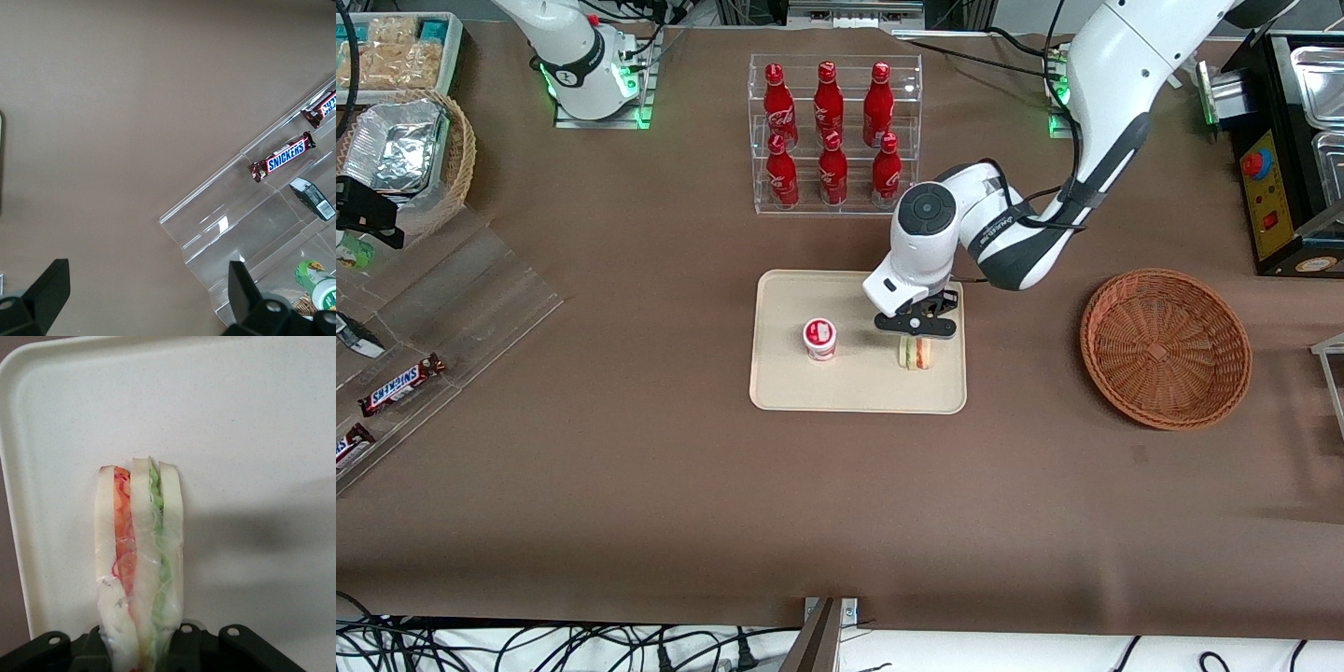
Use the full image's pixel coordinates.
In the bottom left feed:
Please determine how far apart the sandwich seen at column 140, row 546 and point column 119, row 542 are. About 1.1 cm apart.
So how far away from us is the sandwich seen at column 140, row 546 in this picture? It's roughly 13.1 cm from the lens.
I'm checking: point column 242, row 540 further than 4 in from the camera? yes
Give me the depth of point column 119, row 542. 13.4 cm, roughly.
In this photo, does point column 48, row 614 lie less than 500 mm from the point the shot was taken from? yes
